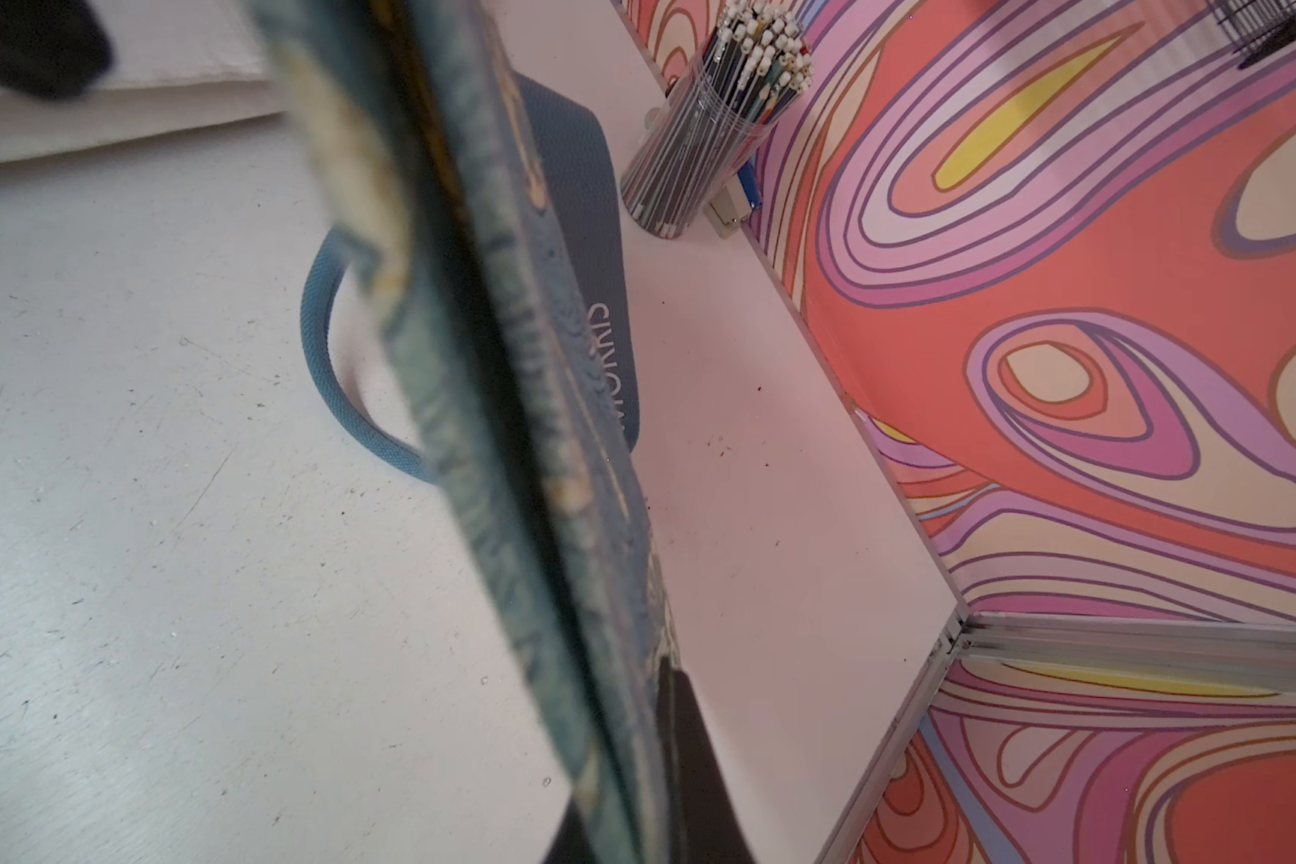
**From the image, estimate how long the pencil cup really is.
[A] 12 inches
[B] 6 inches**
B

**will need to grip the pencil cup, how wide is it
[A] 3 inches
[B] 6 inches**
A

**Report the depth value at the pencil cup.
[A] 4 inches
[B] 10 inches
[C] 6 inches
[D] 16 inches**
D

